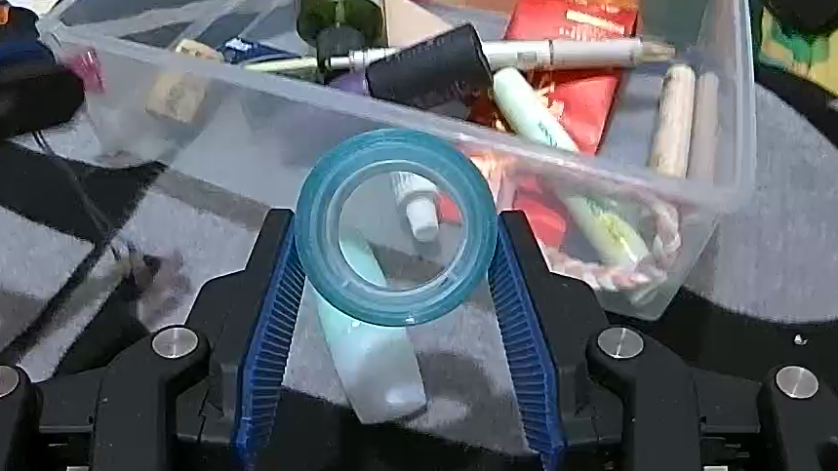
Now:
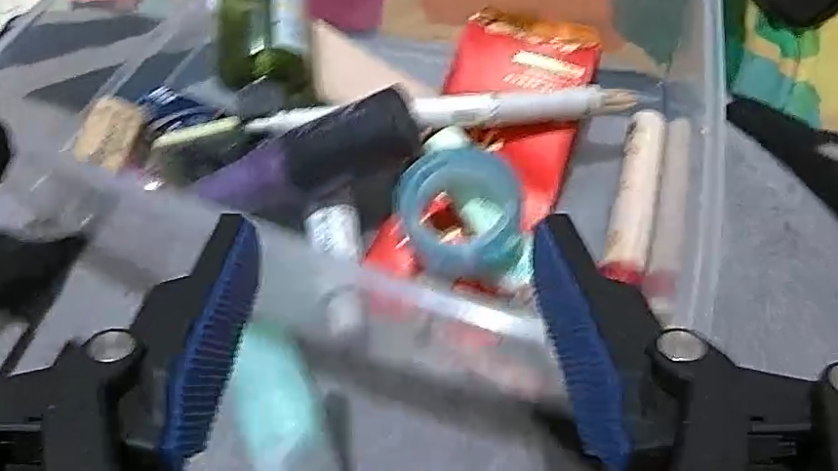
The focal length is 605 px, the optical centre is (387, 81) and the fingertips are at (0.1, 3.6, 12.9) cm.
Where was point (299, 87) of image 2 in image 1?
[373, 36]
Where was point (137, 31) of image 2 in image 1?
out of view
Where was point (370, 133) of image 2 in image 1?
[455, 53]
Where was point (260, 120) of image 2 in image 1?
[341, 57]
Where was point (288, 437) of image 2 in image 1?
[370, 326]
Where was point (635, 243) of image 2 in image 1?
[676, 163]
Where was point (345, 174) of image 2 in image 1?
[428, 93]
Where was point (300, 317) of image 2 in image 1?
[378, 227]
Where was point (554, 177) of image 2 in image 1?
[601, 116]
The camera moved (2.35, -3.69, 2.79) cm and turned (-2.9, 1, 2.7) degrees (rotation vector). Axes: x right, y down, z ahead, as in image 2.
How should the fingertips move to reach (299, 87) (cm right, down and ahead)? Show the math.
Same point in image 1: (373, 36)
Lens distortion: small
Corrected for the turn = (373, 36) rotated by (2.9, -1, -2.7) degrees = (359, 6)
Shift in y = 6 - 87 = -81 px
Pixels from centre = 6 - 81 = -75 px
Depth = (focal length * move down - pixels from centre * move ahead) / shift = (605 * (-3.69) - (-75) * 2.79) / (-81) = (-2232.45 - (-209.25)) / (-81) = -2023.2 / (-81) = 25.0 cm
Right of the camera = (x - centre x) * depth / focal length = (299 - 387) * 25.0 / 605 = -3.6 cm
Down from the camera = (y - centre y) * depth / focal length = (87 - 81) * 25.0 / 605 = 0.2 cm
Offset = (right, down, depth) - fingertips = (-3.6, 0.2, 25.0) - (0.1, 3.6, 12.9) = (-3.7, -3.4, 12.1) cm
Between the fingers? no
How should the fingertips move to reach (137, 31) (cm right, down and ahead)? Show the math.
Same point in image 1: out of view, so can't triangulate
Estimated depth ~ 27.9 cm
Right of the camera ~ -12.4 cm
Down from the camera ~ -2.5 cm
Offset = (right, down, depth) - fingertips = (-12.4, -2.5, 27.9) - (0.1, 3.6, 12.9) = (-12.5, -6.1, 15.0) cm
Between the fingers? no
